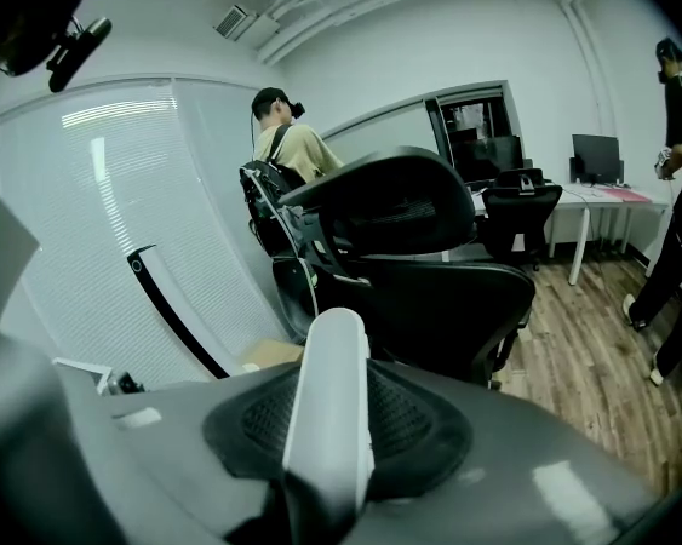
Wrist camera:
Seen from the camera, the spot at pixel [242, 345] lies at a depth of one hundred thirteen centimetres.
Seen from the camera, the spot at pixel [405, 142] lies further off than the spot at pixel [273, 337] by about twenty-nine centimetres.
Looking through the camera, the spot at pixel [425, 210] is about twenty-two centimetres away.
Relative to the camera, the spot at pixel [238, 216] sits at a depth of one hundred seventeen centimetres.
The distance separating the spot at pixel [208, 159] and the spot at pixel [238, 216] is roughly forty-five centimetres.
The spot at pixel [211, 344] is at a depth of seventy centimetres.
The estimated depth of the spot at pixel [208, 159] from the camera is ninety-five centimetres.
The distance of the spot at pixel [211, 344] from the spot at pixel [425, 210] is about ninety-five centimetres.
